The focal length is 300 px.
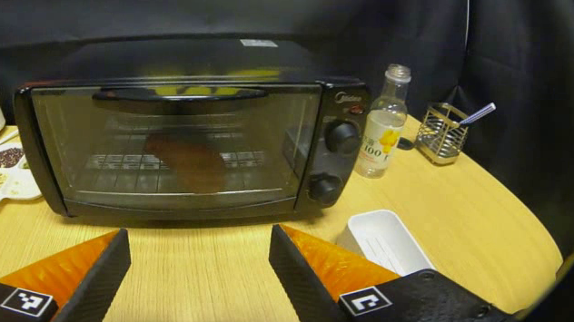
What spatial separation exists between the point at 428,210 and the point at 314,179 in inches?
8.27

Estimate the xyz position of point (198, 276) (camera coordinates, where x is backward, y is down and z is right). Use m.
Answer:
(-0.256, 0.131, -0.077)

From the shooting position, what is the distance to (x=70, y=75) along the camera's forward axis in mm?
188

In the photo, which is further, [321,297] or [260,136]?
[260,136]

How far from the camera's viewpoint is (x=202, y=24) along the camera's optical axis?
47.9cm

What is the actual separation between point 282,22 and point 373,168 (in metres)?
0.381

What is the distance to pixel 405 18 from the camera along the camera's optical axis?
655mm

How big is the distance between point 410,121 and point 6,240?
768 mm

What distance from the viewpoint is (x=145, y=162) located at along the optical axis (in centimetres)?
23.6

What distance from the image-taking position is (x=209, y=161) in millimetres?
252

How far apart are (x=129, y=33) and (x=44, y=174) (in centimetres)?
37.0

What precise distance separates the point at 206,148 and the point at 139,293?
0.170 metres

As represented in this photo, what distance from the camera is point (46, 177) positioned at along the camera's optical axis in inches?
8.34

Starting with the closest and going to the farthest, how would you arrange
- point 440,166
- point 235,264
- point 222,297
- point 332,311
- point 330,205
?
1. point 332,311
2. point 222,297
3. point 235,264
4. point 330,205
5. point 440,166

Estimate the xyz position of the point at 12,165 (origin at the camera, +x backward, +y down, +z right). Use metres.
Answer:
(-0.283, 0.030, -0.390)

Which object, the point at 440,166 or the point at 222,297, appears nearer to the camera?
the point at 222,297

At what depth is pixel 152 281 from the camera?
23.6 cm

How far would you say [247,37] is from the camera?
531 millimetres

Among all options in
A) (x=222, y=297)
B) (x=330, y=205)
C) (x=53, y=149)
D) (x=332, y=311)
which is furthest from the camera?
(x=330, y=205)

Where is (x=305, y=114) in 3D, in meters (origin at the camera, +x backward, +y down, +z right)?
(-0.250, -0.045, 0.017)

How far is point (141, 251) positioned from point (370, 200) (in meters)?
0.295

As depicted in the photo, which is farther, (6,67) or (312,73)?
(6,67)

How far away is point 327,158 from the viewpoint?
28.0cm
